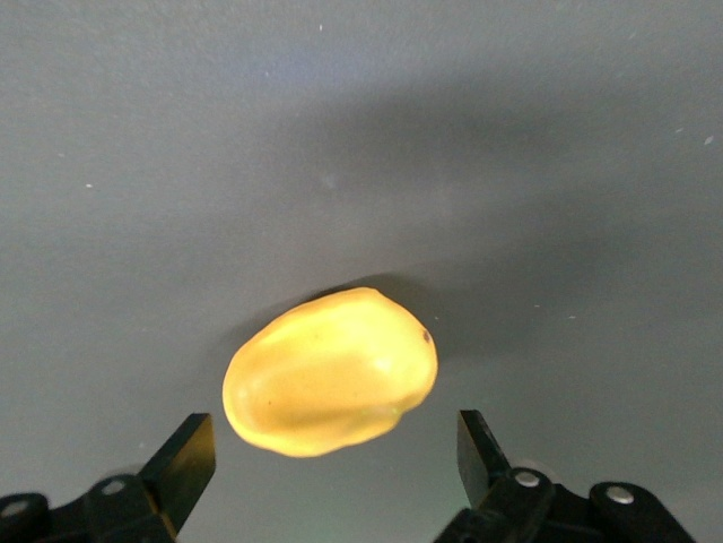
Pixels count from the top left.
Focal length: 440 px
Of the spot at x=494, y=236 and the spot at x=420, y=44, the one in front from the camera's view is the spot at x=420, y=44.
From where the picture was taken, the potato near x=330, y=386 is about 157 mm away.
The spot at x=49, y=158 has a depth from the camera of 155 mm.
Relative to the camera, the spot at x=36, y=306 sits at a depth of 182 mm.
The camera is separated from the spot at x=16, y=241 by 169 mm.
From the look of it, the spot at x=208, y=315 is 188 mm from the camera.
Measured point to point, the spot at x=420, y=44 and the potato near x=330, y=386 are 120 mm apart.
